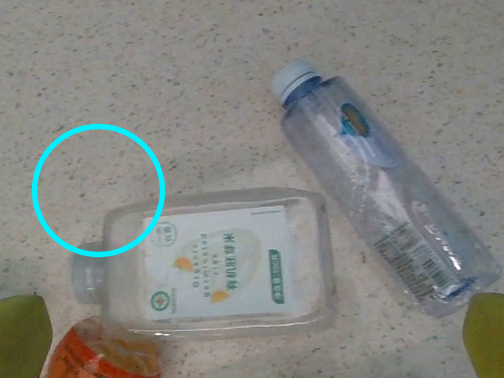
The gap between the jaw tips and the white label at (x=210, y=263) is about 15.7 centimetres.
